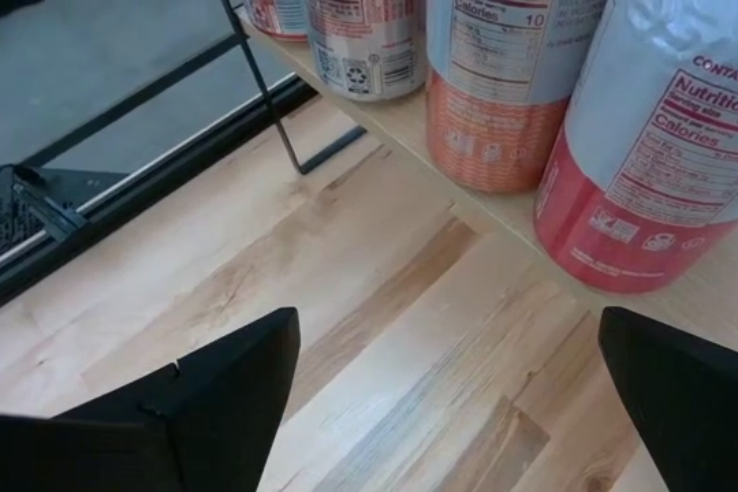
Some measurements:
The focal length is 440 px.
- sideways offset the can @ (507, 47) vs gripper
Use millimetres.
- 19 mm right
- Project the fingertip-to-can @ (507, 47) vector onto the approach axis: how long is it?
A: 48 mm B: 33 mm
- A: 48 mm
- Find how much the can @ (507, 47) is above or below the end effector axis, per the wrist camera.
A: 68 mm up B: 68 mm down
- A: 68 mm up
